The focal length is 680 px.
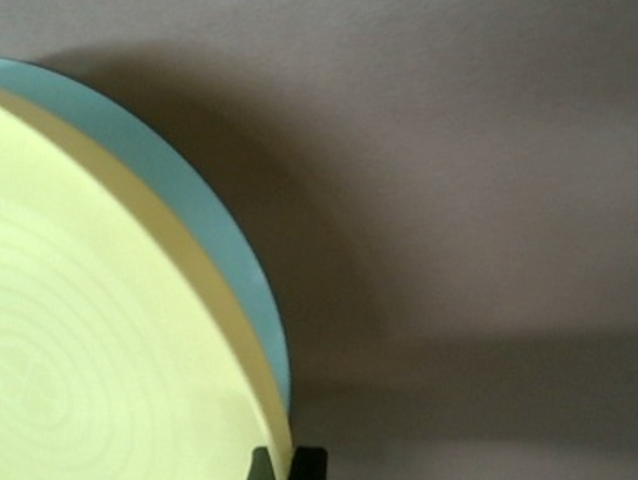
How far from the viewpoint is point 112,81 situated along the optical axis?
19.1cm

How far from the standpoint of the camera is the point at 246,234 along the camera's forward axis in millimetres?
194

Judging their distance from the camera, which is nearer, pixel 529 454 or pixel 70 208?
pixel 70 208

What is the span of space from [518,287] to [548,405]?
37 millimetres

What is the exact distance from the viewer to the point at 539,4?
0.484 feet

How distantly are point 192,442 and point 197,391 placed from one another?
0.69 inches

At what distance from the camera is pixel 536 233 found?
0.546ft

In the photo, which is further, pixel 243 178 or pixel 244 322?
pixel 243 178

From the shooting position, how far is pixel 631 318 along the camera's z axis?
16.6cm

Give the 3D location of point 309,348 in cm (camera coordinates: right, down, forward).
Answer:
(-0.3, 3.2, 20.2)

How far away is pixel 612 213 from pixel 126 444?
0.458ft

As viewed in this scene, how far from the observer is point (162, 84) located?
186 millimetres

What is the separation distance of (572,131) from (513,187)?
19 mm

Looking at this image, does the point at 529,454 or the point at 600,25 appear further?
the point at 529,454

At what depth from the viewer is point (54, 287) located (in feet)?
0.56

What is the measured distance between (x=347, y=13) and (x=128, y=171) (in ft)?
0.21

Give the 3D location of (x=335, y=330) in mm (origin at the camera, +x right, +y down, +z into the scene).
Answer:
(5, 26, 197)

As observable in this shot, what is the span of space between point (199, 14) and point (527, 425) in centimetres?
14.2

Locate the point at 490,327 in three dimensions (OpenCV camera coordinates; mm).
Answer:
(46, 24, 180)

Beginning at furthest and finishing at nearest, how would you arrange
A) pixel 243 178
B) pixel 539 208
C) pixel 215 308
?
1. pixel 243 178
2. pixel 539 208
3. pixel 215 308

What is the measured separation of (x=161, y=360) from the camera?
0.544 ft

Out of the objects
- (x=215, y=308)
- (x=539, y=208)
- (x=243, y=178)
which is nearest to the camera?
(x=215, y=308)

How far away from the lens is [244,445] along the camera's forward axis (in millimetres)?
166
